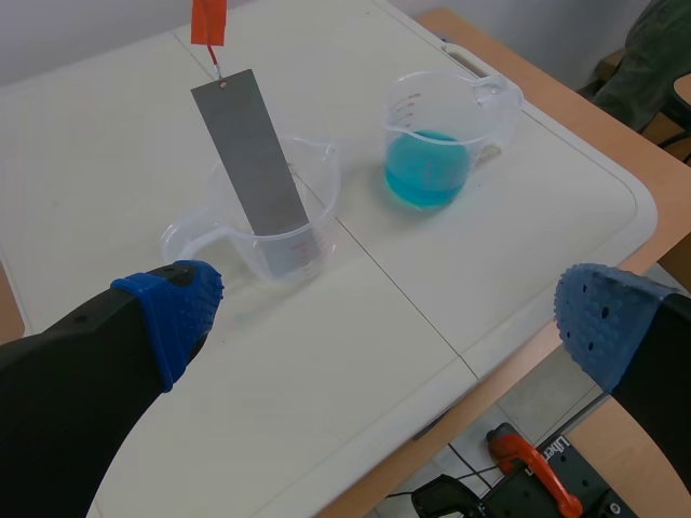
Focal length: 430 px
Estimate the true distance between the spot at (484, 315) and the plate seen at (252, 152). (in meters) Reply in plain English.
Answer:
The distance is about 0.217 m.
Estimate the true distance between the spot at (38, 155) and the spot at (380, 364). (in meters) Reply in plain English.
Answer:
The distance is about 0.388 m.
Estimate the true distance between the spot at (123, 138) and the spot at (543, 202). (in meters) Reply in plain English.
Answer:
The distance is about 0.420 m.
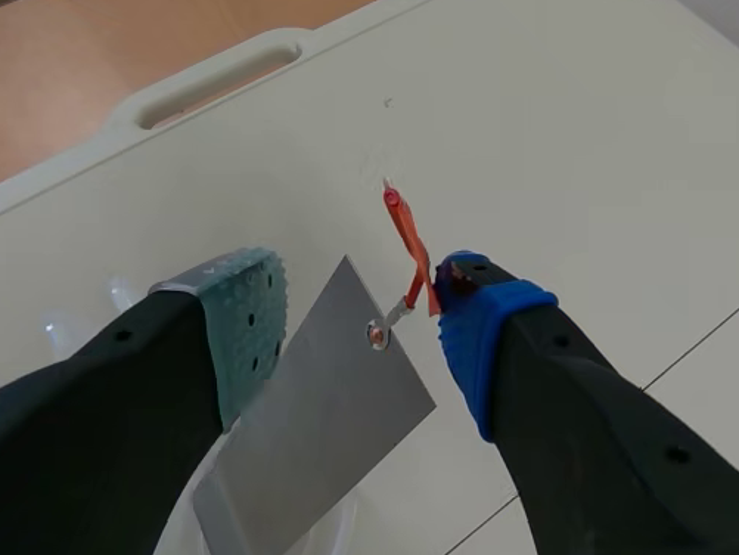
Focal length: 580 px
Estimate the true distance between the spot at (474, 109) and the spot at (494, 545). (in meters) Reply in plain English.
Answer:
The distance is about 0.221 m.
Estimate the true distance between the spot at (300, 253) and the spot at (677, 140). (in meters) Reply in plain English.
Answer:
The distance is about 0.216 m.
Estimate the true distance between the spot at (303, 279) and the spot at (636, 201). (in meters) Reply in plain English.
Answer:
The distance is about 0.176 m.
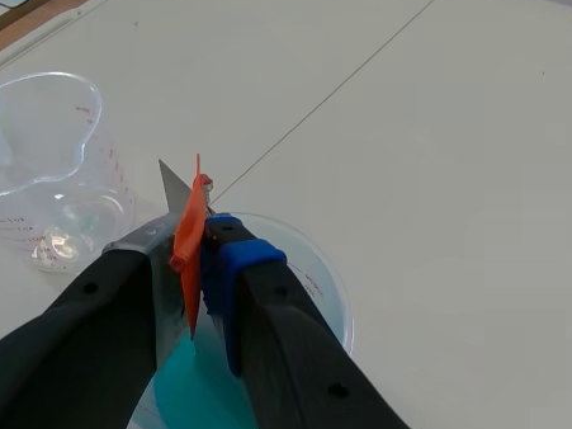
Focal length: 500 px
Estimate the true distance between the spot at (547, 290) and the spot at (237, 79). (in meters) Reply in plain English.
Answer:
The distance is about 0.254 m.
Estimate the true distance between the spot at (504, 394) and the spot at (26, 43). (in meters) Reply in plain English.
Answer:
The distance is about 0.477 m.
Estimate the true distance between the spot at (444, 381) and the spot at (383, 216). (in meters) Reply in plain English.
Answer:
The distance is about 0.100 m.
